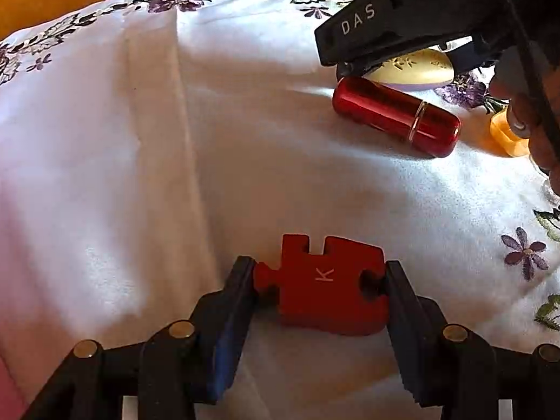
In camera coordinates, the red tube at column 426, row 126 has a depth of 17 cm.
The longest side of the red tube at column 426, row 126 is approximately 7 cm.
